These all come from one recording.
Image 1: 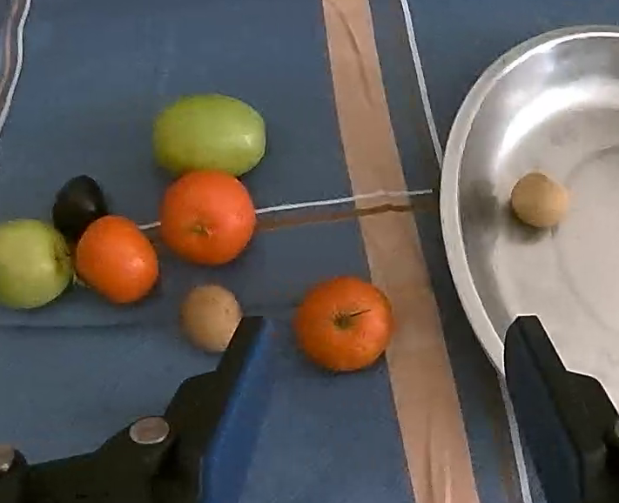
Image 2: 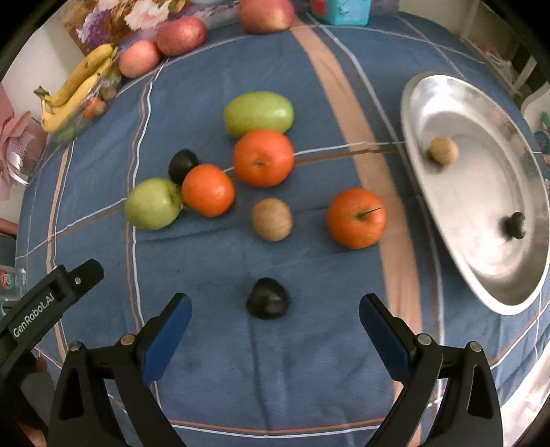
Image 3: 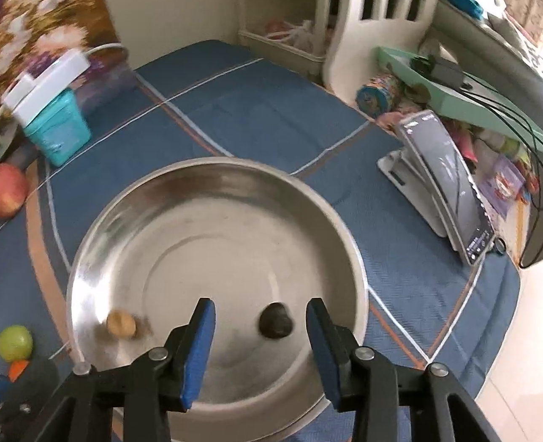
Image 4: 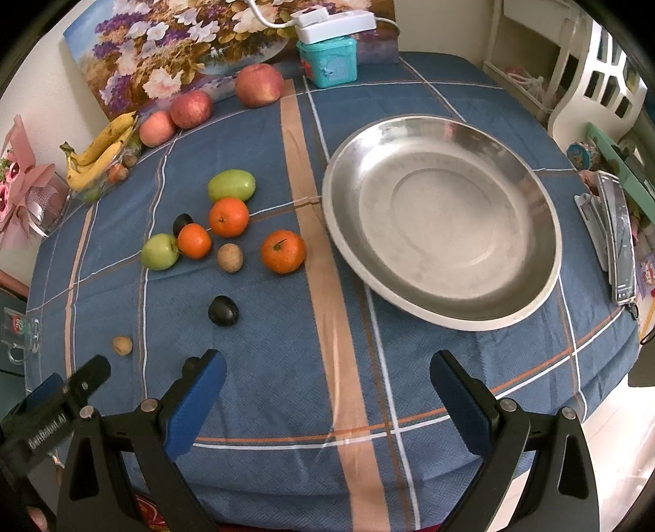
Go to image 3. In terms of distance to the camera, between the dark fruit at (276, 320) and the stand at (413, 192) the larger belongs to the stand.
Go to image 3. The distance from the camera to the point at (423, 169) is 0.213 metres.
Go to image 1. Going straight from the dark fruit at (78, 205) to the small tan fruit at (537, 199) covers 0.206 metres.
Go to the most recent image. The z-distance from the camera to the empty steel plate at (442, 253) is 0.203 metres.
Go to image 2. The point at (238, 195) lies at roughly 0.149 metres from the camera.
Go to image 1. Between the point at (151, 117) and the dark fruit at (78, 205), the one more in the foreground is the dark fruit at (78, 205).
